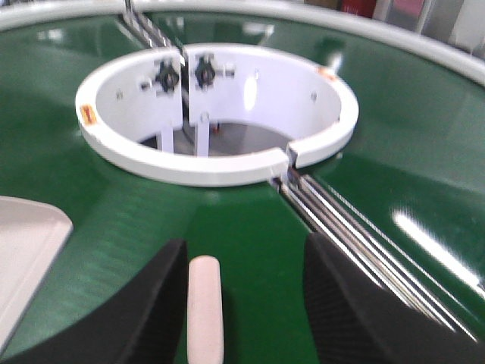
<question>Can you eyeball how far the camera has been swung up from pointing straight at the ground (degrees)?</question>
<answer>50°</answer>
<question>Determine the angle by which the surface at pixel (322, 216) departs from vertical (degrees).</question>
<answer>89°</answer>
